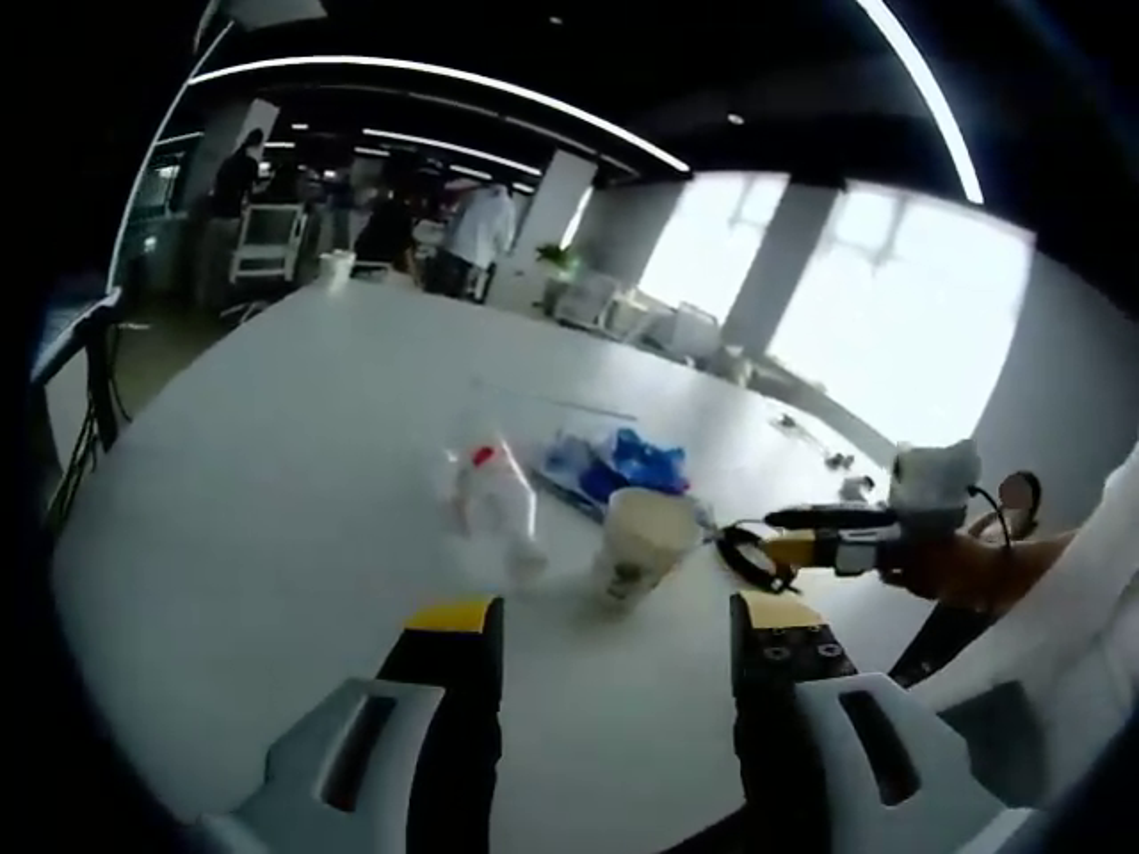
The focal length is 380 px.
> For the long white strip near x=579, y=114 and the white paper cup near x=634, y=570, whose distance to the camera is larger? Use a full sentence.
In this photo, of the long white strip near x=579, y=114 and the white paper cup near x=634, y=570, the more distant one is the long white strip.
> need distance the long white strip near x=579, y=114 to the white paper cup near x=634, y=570
Roughly is fine. Use a full sentence.
The straight-line distance between the long white strip near x=579, y=114 and the white paper cup near x=634, y=570 is 15 feet.
> check: width of the white paper cup near x=634, y=570 < 0.091 feet? Answer yes or no.
no
